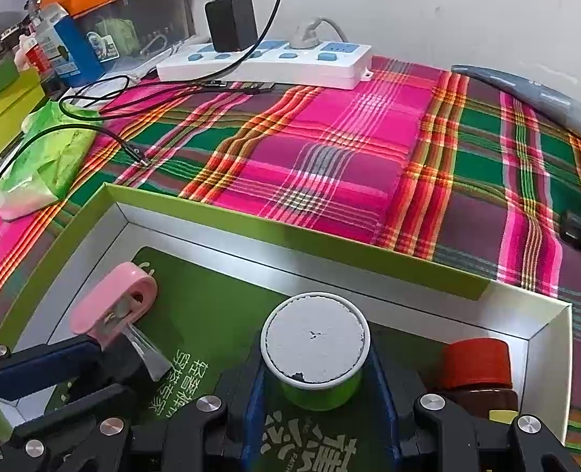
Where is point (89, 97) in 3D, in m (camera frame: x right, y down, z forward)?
(-0.324, -0.225, 0.419)

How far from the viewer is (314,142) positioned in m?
0.23

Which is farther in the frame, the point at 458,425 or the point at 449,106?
the point at 449,106

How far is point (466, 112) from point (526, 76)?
9.75 inches

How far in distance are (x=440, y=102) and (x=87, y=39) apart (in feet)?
1.93

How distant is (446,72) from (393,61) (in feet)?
0.20

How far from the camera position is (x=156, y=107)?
12.60 inches

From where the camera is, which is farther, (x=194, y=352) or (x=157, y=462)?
(x=194, y=352)

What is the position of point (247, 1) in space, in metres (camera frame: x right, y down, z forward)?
(-0.053, -0.264, 0.298)

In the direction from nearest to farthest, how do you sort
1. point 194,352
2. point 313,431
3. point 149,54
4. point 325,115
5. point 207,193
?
point 313,431
point 194,352
point 207,193
point 325,115
point 149,54

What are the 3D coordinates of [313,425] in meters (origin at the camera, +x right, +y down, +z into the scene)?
(0.008, 0.073, 0.110)

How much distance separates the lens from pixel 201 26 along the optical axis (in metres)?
0.55

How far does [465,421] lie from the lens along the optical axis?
0.06 m

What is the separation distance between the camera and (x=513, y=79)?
0.832ft

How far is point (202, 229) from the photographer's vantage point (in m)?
0.16

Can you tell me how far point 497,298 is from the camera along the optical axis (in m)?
0.10

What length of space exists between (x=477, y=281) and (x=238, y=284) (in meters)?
0.11

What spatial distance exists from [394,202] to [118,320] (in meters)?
0.16

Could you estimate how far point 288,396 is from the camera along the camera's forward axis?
0.11m

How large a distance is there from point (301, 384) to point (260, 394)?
1.2 cm

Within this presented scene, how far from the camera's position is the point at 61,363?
0.11m

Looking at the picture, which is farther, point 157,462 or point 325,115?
point 325,115

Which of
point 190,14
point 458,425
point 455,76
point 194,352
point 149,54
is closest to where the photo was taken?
point 458,425
